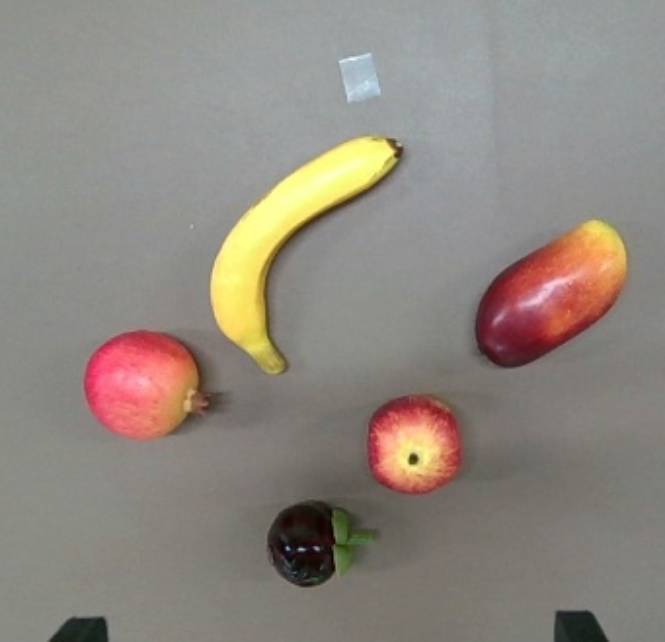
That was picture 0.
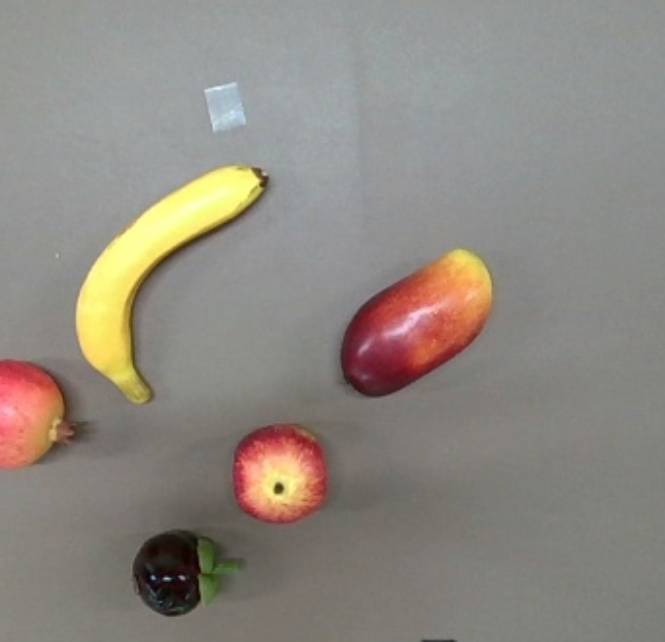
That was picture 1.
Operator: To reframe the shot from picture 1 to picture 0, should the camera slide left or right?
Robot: left
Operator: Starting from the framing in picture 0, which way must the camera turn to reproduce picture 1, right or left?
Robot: right
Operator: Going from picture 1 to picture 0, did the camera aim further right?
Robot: no
